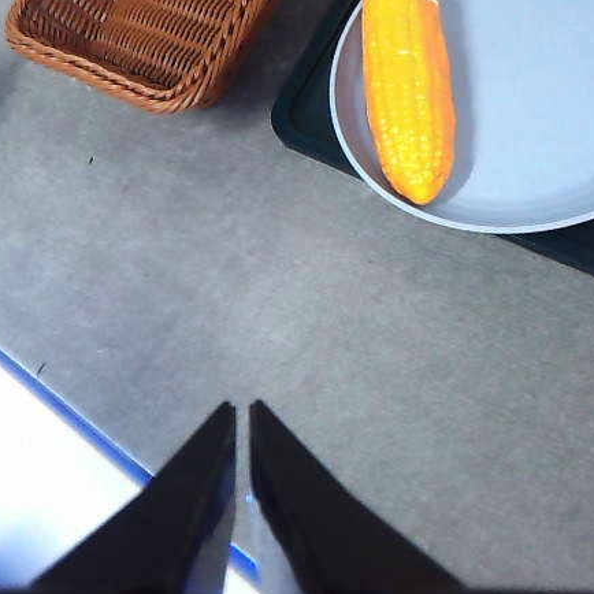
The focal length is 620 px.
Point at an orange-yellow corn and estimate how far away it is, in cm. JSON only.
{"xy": [407, 66], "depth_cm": 33.0}
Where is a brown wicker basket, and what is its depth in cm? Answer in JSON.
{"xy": [151, 22], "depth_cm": 46.4}
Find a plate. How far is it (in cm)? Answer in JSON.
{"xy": [554, 29], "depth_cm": 34.6}
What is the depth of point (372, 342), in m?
0.340
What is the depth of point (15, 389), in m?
0.425
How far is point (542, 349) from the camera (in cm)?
30.7
